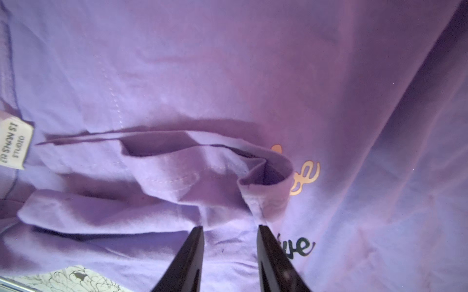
According to the wrist camera, the lavender cloth @ (337, 80) sits relative to the claw's center line at 77 mm up.
The sideways correction needed to align the end effector with the lavender cloth @ (337, 80) is 56 mm to the right.
Only counting the approach direction, the lavender cloth @ (337, 80) is forward of the fingertip plane by 30 mm.
